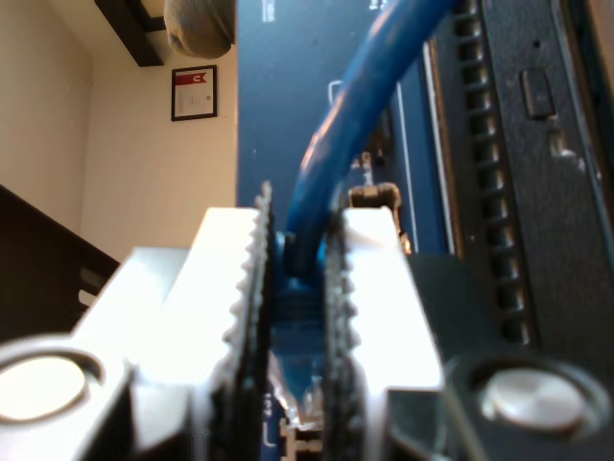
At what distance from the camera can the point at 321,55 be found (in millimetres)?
160

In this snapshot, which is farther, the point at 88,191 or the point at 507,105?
the point at 88,191

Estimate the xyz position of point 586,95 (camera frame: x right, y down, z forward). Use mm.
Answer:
(61, -29, 131)

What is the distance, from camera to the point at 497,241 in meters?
0.123

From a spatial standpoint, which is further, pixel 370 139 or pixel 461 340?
pixel 370 139

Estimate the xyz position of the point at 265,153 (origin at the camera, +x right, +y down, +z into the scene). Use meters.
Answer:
(-0.013, -0.019, 0.151)

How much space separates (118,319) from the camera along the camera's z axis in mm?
76

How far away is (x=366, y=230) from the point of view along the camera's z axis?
100mm

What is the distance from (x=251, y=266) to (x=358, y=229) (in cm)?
2.2

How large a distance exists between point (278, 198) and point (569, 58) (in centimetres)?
7.5

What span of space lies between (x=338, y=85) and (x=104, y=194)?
4.468 metres

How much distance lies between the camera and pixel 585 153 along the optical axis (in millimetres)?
126

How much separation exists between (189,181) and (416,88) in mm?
4456

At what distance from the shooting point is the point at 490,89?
0.135 m

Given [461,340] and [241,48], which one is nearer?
[461,340]

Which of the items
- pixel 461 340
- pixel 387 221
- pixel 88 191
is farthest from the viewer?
pixel 88 191

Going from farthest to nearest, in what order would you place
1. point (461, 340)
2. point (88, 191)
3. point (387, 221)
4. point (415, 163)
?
1. point (88, 191)
2. point (415, 163)
3. point (387, 221)
4. point (461, 340)

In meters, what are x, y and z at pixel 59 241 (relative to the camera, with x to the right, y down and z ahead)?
(-0.176, 0.009, 0.407)

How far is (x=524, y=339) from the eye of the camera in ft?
0.380

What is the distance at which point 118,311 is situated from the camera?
0.257 ft

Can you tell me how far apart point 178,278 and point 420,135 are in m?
0.081

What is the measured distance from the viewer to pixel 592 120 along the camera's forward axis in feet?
0.422
